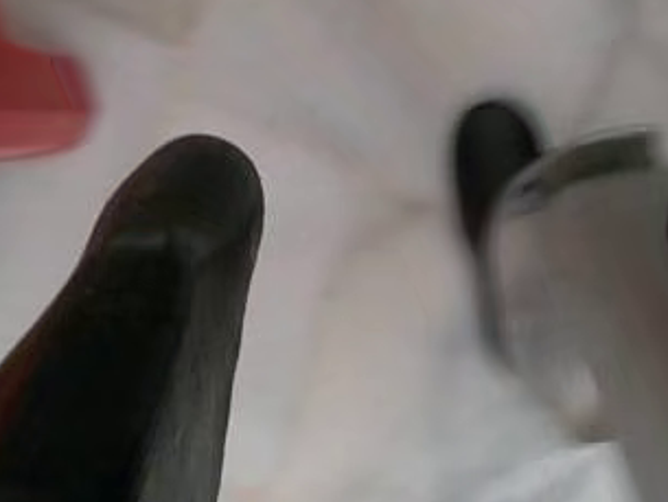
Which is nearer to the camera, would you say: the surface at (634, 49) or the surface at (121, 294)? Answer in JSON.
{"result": "surface at (121, 294)"}
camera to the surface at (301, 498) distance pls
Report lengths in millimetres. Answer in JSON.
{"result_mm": 670}
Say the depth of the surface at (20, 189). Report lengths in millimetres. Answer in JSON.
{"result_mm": 641}
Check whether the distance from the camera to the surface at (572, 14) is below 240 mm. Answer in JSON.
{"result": false}
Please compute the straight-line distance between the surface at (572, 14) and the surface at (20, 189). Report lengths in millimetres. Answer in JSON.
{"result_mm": 403}
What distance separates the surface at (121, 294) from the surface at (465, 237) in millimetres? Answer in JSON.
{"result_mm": 555}
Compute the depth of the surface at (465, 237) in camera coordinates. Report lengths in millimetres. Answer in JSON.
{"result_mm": 615}
